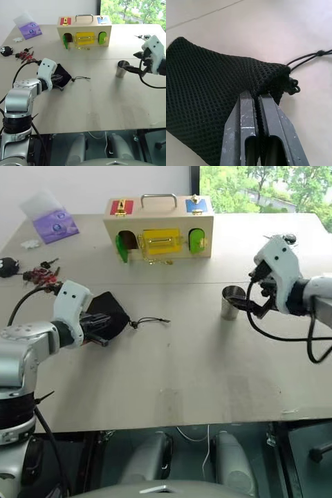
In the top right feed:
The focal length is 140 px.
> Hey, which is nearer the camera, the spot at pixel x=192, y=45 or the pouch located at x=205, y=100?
The pouch located at x=205, y=100.
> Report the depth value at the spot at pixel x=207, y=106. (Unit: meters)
0.100 m.
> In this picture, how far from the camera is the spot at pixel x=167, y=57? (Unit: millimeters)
131 mm.
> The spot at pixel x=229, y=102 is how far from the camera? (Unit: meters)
0.101 m.
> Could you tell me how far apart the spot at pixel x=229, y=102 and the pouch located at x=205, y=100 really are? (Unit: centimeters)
1.9 cm.
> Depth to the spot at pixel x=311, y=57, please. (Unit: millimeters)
170 mm.
